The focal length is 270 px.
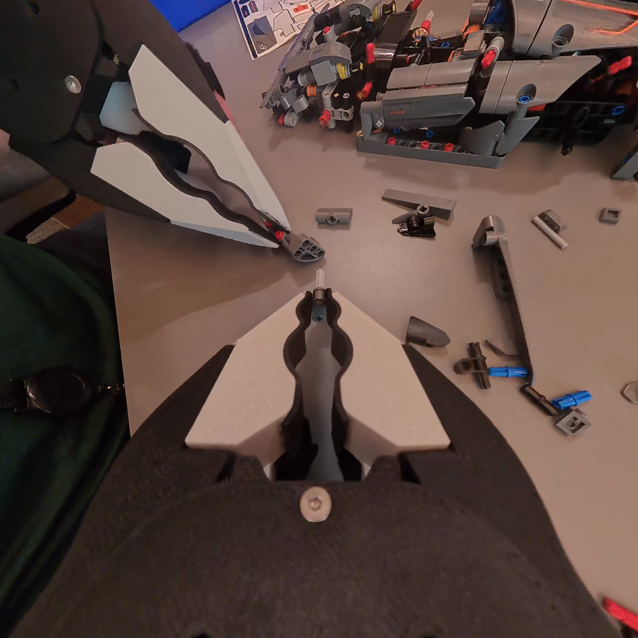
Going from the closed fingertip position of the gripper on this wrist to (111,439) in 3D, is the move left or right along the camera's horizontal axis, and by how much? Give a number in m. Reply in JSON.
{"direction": "left", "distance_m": 0.141}

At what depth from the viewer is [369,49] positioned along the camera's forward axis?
0.171 metres

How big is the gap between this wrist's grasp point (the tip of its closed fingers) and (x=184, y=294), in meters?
0.114

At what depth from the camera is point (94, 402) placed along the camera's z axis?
17.7cm

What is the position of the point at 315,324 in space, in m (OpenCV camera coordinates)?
(-0.002, 0.003, 0.170)

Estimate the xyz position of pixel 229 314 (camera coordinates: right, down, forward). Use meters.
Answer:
(-0.063, -0.003, 0.187)

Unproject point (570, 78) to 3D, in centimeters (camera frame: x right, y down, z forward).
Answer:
(12.6, -12.1, 13.4)

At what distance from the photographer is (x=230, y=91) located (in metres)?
0.278

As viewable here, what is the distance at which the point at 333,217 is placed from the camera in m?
0.190

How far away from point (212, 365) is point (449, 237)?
6.26 inches

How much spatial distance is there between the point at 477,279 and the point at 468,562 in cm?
14.7

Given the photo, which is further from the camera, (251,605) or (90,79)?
(90,79)

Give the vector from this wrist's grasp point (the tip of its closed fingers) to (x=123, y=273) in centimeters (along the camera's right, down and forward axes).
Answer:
(-16.3, -2.3, 7.1)

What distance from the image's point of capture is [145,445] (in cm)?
6.3

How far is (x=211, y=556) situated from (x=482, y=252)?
0.603ft

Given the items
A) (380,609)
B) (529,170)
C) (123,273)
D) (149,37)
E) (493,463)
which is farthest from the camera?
(123,273)

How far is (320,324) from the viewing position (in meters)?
0.169

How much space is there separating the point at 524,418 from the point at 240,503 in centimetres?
14.0

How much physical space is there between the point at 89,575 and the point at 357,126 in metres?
0.276

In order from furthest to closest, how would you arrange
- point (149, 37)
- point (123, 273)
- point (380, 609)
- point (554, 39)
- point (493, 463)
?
point (123, 273) → point (554, 39) → point (149, 37) → point (493, 463) → point (380, 609)

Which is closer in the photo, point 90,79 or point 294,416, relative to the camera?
point 294,416

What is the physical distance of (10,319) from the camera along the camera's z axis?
16.5 cm

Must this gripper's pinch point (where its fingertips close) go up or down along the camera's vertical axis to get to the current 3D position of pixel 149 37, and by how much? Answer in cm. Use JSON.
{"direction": "up", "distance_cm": 10.6}

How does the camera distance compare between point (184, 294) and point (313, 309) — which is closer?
point (313, 309)

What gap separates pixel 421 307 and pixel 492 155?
113 millimetres

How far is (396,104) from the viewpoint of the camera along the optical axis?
16.9 cm

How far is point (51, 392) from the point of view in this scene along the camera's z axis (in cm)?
15.6
